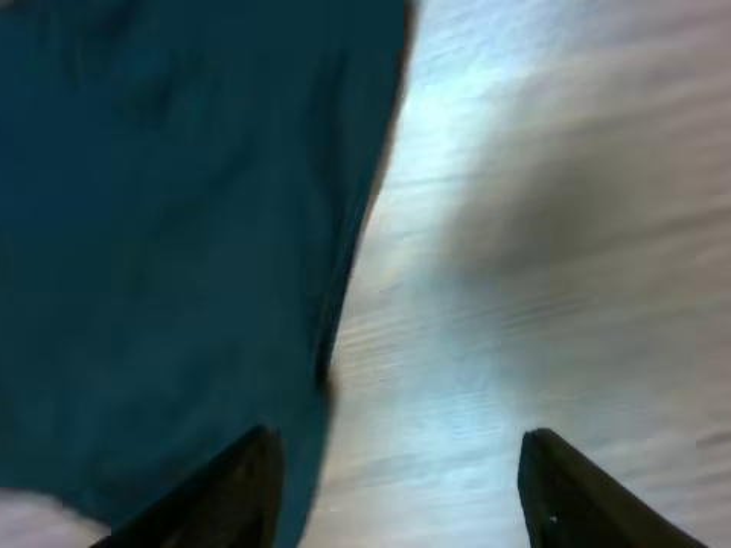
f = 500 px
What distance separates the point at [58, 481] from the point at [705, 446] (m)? 0.344 m
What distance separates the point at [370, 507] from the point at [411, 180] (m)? 0.165 m
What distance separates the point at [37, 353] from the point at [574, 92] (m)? 0.292 m
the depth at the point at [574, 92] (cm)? 17.1 cm
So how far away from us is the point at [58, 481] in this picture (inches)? 11.9 in
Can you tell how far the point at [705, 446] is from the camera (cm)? 19.5 cm
